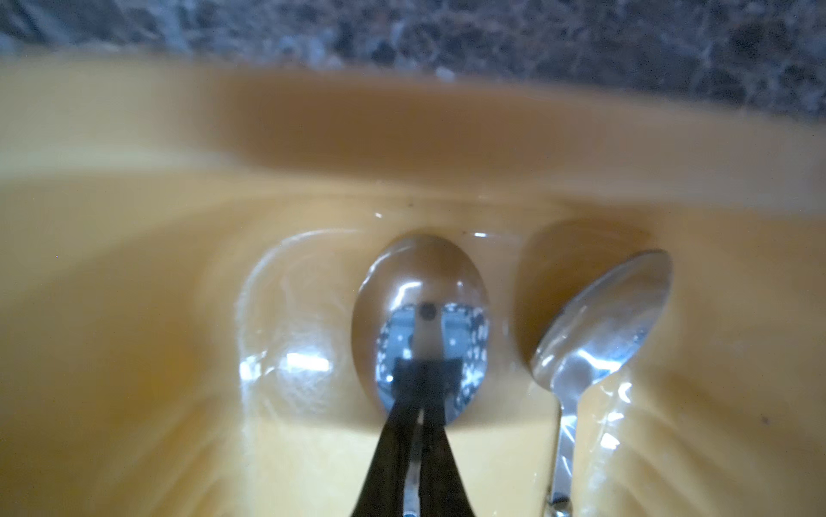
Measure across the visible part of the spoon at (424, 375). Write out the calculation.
Physical span ≈ 3.9 cm
Endpoints: (359, 375), (484, 375)
Apparent span = 484 − 359 = 125 px
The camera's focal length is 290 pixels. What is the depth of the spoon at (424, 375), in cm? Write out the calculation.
Distance = focal length × physical span ÷ apparent span = 290 × 3.9 ÷ 125 = 9.0 cm
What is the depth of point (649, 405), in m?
0.103
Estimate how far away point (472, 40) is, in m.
0.074
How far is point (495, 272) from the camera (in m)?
0.089
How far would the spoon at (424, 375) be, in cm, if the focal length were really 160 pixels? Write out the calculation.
Distance = focal length × physical span ÷ apparent span = 160 × 3.9 ÷ 125 = 5.0 cm
